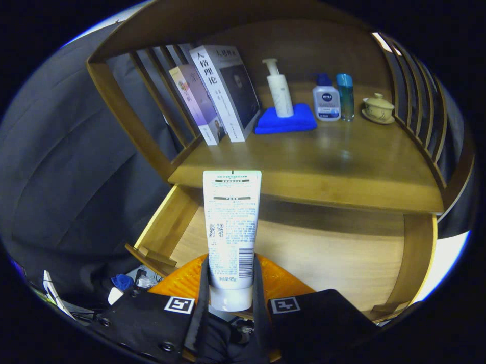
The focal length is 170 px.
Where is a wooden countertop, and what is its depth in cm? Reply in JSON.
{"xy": [328, 158], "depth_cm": 24.3}
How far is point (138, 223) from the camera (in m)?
0.834
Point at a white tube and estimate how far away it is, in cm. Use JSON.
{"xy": [231, 224], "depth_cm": 10.6}
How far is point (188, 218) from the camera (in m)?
0.382
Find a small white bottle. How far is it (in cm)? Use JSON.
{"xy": [326, 102], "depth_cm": 27.4}
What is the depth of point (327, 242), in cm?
24.8
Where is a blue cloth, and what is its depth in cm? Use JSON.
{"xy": [286, 122], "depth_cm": 32.4}
